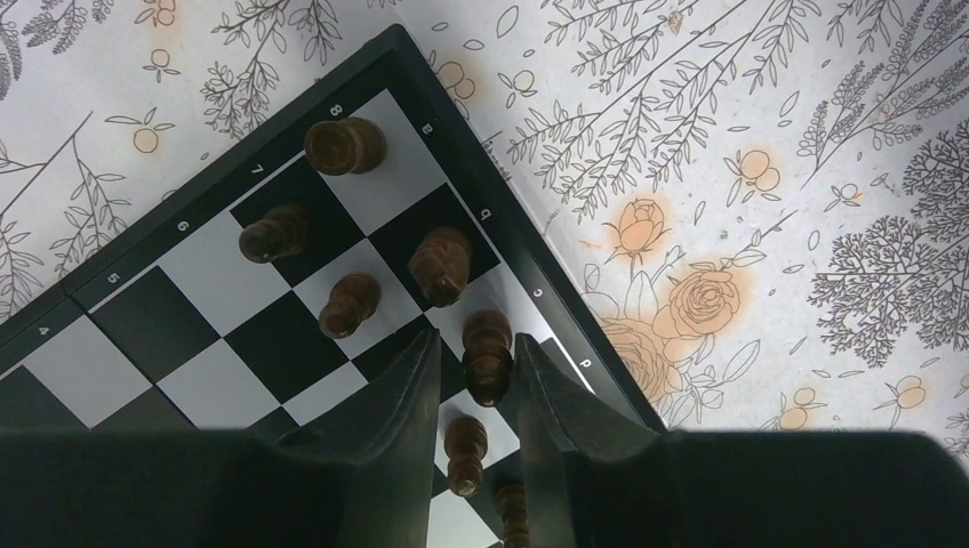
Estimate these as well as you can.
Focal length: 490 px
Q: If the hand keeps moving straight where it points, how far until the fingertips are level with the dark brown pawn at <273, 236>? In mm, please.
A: 14 millimetres
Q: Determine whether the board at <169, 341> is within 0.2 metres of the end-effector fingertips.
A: Yes
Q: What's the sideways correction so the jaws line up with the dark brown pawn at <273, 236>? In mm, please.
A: Left by 57 millimetres
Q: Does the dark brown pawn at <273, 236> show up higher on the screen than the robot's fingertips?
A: Yes
